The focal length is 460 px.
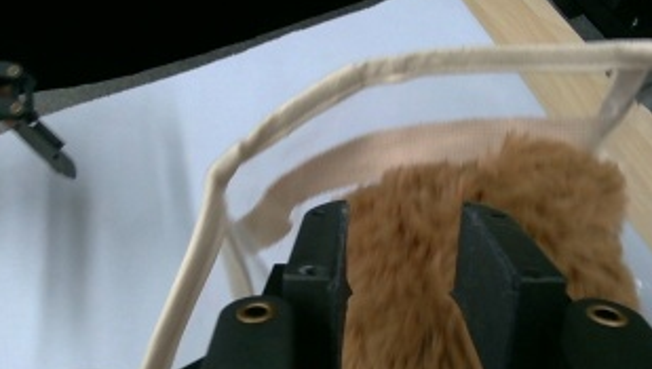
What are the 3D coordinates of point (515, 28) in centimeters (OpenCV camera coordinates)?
(19.7, -16.2, 46.7)

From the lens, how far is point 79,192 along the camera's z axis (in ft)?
1.398

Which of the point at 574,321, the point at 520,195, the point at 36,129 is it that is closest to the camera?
the point at 574,321

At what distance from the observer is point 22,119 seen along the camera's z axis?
0.946 feet

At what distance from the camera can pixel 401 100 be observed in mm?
422

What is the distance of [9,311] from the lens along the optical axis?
373mm

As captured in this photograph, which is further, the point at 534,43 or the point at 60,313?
the point at 534,43

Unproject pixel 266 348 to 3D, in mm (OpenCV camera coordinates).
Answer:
(-8, 22, 61)

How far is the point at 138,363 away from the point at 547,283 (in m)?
0.334

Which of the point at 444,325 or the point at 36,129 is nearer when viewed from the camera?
the point at 444,325

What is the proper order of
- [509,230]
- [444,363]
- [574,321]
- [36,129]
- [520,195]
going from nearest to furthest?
[574,321], [509,230], [444,363], [520,195], [36,129]

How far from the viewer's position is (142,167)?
0.429 meters

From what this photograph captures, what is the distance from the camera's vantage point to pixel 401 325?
13.3cm

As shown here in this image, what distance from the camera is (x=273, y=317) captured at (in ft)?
0.222

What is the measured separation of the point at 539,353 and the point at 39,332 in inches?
15.46

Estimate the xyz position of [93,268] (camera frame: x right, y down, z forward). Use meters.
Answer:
(-0.187, 0.069, 0.381)

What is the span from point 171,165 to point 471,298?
1.236ft

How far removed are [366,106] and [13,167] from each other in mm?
340

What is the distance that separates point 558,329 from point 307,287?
0.041 metres

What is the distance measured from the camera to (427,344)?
4.99 inches

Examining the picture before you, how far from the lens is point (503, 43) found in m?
0.454

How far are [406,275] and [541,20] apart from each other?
0.439 meters

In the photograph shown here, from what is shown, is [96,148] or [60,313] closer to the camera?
[60,313]
